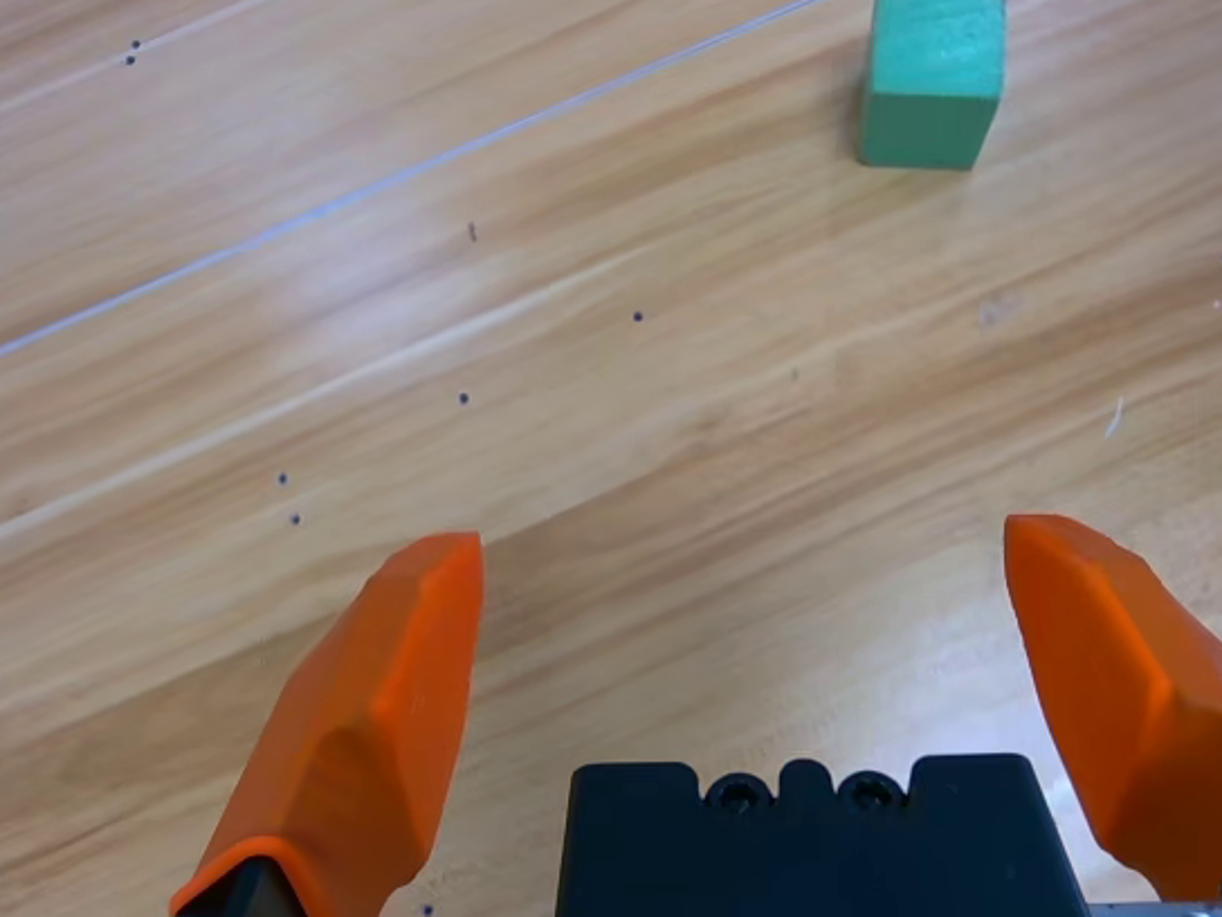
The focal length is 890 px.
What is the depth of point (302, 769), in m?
0.086
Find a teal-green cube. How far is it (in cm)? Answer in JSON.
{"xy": [935, 41], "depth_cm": 27.5}
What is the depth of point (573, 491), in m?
0.300
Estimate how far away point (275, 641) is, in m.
0.298
